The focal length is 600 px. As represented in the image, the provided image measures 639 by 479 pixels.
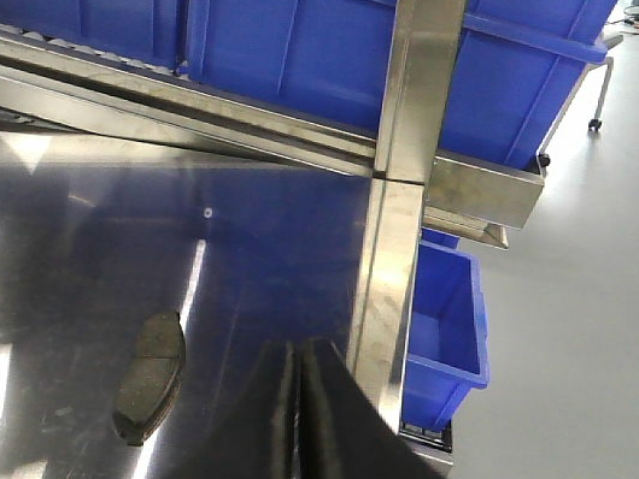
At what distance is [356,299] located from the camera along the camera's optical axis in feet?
1.653

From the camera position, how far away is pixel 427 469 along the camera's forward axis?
0.075m

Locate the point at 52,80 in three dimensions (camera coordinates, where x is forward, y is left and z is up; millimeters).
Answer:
(715, 323, 194)

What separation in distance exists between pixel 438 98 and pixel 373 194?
119 mm

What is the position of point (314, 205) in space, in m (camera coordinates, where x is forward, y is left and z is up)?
(0.624, 0.006, 0.036)

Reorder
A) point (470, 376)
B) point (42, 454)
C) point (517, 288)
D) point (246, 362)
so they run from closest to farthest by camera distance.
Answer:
point (42, 454)
point (246, 362)
point (470, 376)
point (517, 288)

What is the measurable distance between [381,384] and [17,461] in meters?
0.238

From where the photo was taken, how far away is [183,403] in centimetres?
39.8

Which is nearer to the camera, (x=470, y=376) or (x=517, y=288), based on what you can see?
(x=470, y=376)

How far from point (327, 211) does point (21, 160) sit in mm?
338

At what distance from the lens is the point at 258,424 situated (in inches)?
3.32

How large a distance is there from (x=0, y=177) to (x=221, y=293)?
29.3 cm

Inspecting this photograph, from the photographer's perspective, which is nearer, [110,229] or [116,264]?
[116,264]

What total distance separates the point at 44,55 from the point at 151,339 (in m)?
0.464

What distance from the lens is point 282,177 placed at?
668 millimetres

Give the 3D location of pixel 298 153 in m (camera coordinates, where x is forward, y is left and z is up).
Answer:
(0.710, 0.025, 0.103)

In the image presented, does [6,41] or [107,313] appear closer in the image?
[107,313]

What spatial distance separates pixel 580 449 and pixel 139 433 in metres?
1.265

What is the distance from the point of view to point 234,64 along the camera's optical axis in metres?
0.738

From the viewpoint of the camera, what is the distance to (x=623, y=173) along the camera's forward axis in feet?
7.955

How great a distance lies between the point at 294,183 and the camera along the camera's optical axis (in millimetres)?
658

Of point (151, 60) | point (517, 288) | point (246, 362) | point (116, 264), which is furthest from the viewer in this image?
point (517, 288)

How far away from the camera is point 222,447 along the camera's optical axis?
0.258 ft
